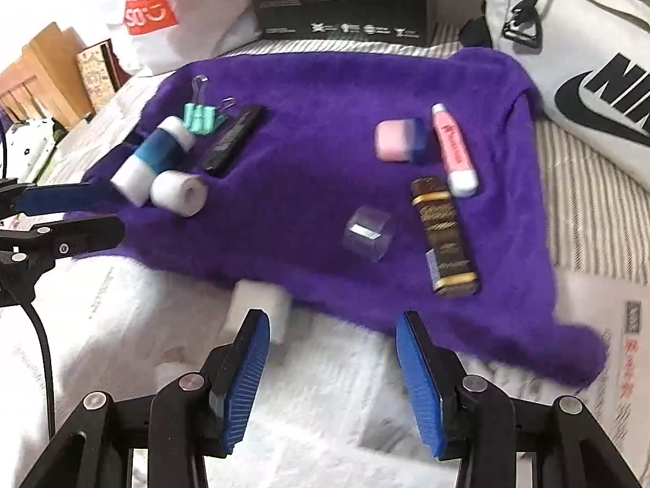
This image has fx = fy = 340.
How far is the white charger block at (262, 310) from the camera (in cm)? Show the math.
True size ≈ 3.2 cm
Edges: (230, 304), (289, 316)
Size in pixels = √((289 - 230)² + (316 - 304)²) = 60 px
Distance from the camera = focal length × true size / size in pixels = 340 × 3.2 / 60 = 18.1 cm
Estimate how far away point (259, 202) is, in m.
0.227
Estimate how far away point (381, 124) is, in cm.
22.6
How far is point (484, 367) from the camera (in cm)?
15.2
